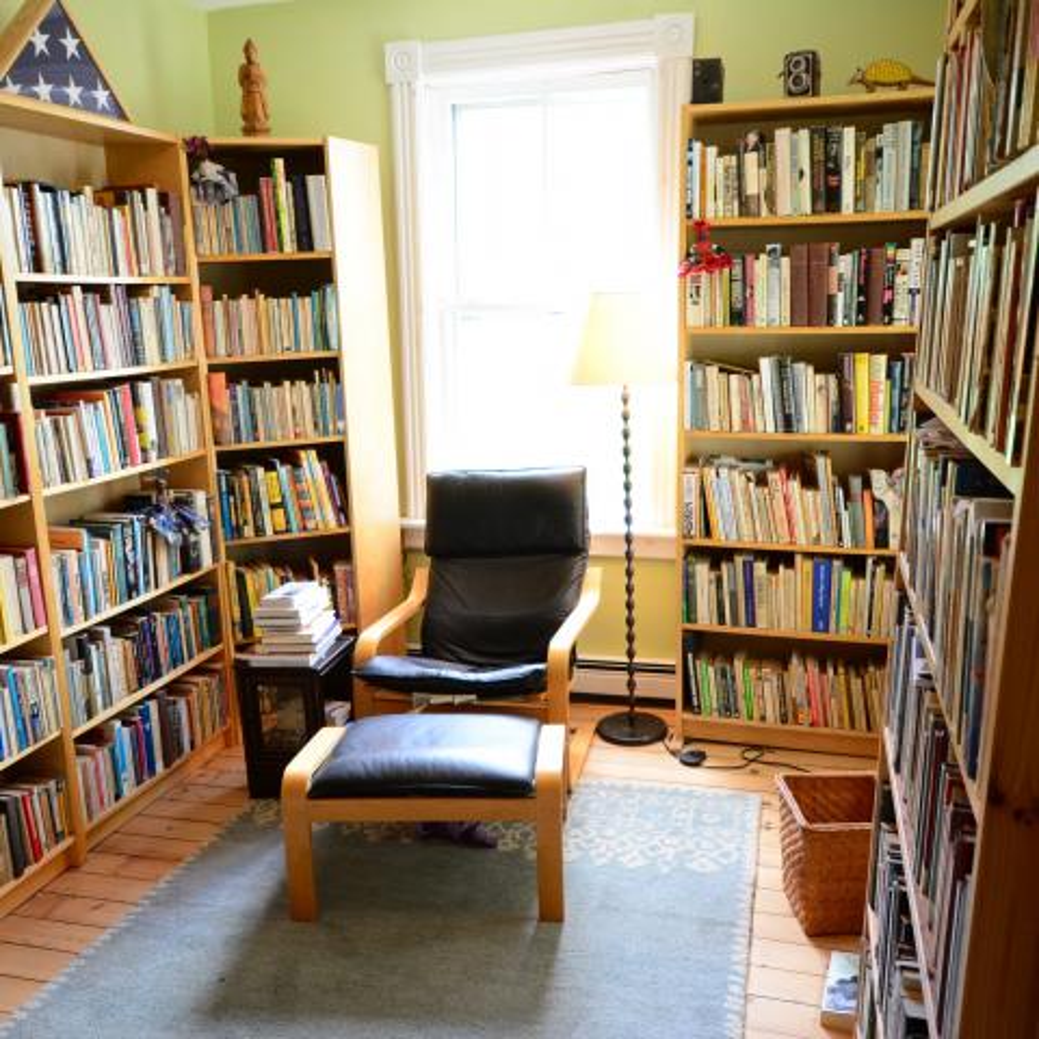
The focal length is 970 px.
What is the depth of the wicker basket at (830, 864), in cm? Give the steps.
Edge pixels: (824, 772), (824, 937)
True size ≈ 40.1 cm
Size in pixels = 937 - 772 = 165 px
Distance = focal length × true size / size in pixels = 970 × 40.1 / 165 = 235.7 cm
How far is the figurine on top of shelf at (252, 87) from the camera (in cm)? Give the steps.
Edge pixels: (249, 38), (257, 136)
True size ≈ 34.0 cm
Size in pixels = √((257 - 249)² + (136 - 38)²) = 98 px
Distance = focal length × true size / size in pixels = 970 × 34.0 / 98 = 336.5 cm
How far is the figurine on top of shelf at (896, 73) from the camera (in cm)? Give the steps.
Edge pixels: (849, 82), (931, 79)
True size ≈ 24.5 cm
Size in pixels = √((931 - 849)² + (82 - 79)²) = 82 px
Distance = focal length × true size / size in pixels = 970 × 24.5 / 82 = 289.8 cm
